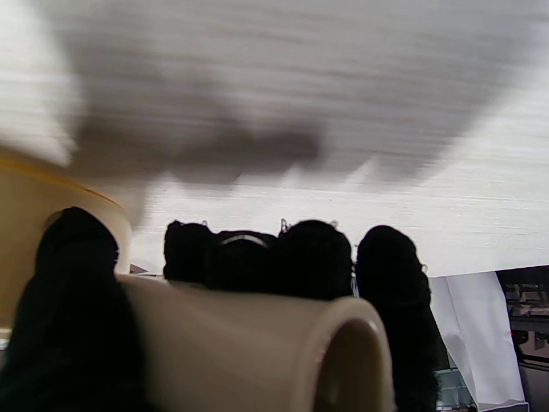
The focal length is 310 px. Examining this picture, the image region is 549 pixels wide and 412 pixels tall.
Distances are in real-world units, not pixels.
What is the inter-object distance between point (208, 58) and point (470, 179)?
11.0 cm

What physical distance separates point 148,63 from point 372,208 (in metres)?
0.125

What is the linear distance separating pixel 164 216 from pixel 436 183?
14.2 cm

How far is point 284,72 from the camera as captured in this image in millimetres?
67

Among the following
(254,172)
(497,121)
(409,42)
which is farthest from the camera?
(254,172)

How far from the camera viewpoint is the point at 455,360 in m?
0.659

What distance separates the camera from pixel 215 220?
0.615 feet

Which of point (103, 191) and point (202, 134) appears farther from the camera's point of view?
point (103, 191)

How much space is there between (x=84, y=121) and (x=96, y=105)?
1.1 cm

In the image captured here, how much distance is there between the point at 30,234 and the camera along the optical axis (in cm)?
9.9

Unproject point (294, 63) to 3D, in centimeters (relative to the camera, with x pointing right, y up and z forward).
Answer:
(0.4, 2.9, 6.4)

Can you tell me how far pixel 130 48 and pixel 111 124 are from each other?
0.033m

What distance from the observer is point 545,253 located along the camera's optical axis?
0.952 feet

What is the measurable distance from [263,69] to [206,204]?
101 mm

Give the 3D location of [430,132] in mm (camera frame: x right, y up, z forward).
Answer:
(45, 21, 89)

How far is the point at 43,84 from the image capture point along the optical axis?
72 millimetres

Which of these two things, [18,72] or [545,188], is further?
[545,188]

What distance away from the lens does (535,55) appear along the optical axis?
61 mm

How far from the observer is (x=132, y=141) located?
9.7 centimetres

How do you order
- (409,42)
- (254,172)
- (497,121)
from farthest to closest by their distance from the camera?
(254,172), (497,121), (409,42)

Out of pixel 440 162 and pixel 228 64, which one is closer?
pixel 228 64

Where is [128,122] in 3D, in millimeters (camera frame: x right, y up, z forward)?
(-40, 23, 87)

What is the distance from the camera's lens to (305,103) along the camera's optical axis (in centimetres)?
7.7
